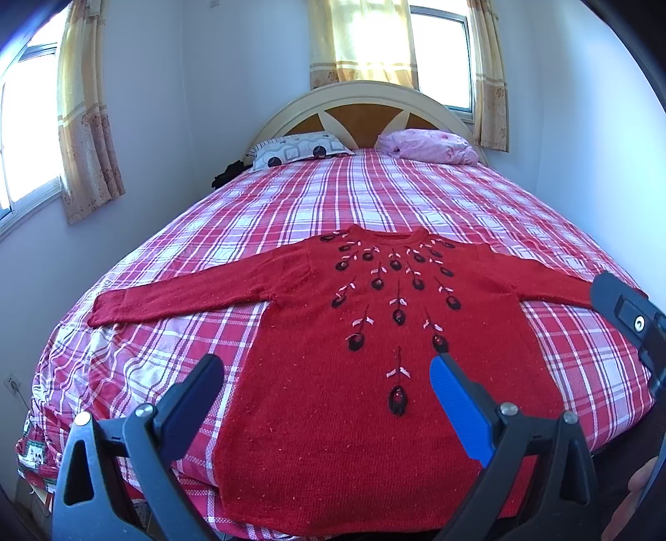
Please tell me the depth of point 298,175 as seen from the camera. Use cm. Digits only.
108.5
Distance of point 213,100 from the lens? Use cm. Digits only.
152.3
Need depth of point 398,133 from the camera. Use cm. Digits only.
135.3
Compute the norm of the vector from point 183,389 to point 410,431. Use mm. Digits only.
203
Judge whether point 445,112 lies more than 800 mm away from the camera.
Yes.
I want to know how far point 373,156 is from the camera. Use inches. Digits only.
53.3
